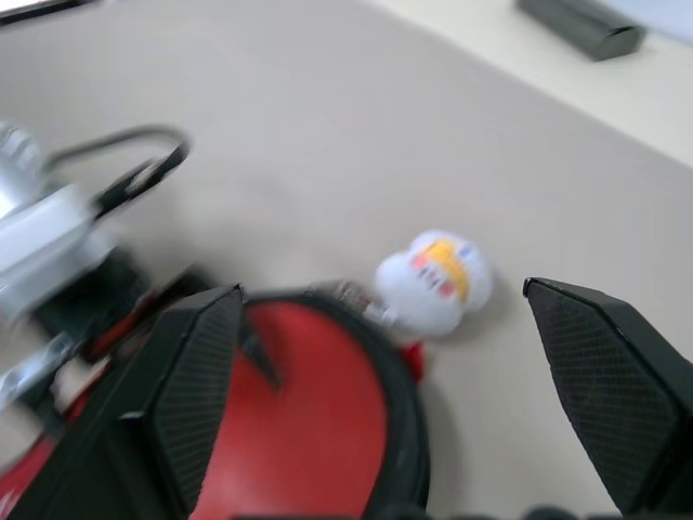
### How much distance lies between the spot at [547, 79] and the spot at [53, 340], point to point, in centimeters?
Estimated: 48.6cm.

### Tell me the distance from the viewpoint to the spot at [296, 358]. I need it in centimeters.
About 24.2cm.

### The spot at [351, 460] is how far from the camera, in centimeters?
It's about 21.2cm away.

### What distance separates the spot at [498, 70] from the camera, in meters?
0.454m, roughly.

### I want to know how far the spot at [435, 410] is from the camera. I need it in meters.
About 0.238m.

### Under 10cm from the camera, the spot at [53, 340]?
no

